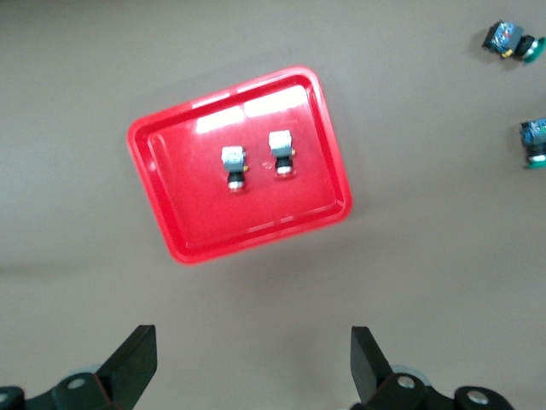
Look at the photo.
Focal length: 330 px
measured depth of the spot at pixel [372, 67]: 0.539 metres
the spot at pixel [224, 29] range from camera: 0.536 metres
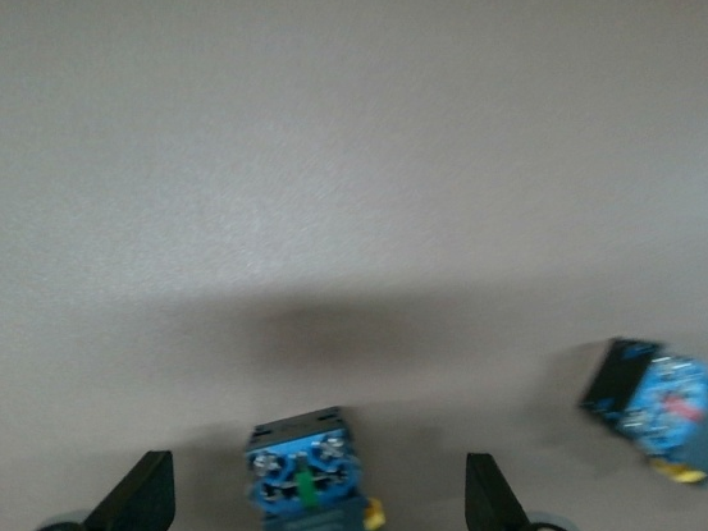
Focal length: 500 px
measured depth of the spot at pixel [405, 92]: 0.190 metres
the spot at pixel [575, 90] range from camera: 0.198 metres
